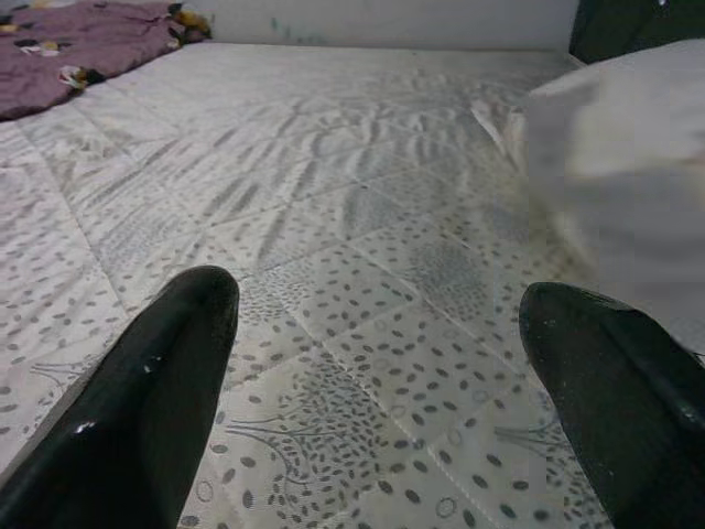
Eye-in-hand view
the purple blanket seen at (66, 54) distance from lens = 1086 mm
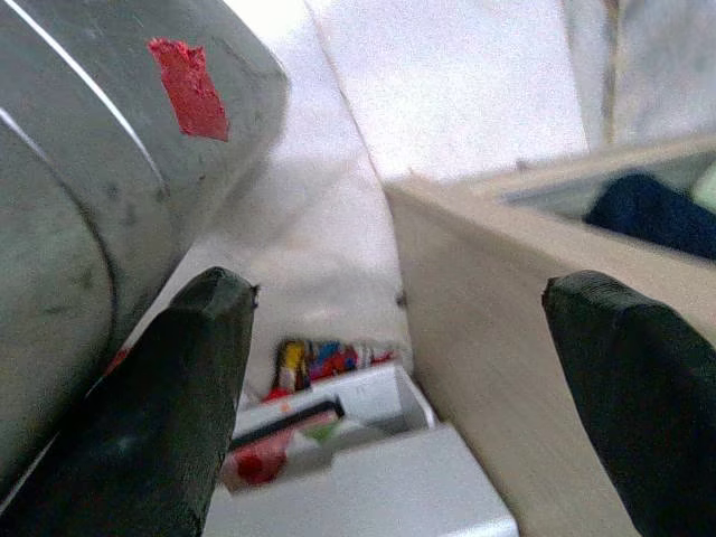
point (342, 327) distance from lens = 702 mm
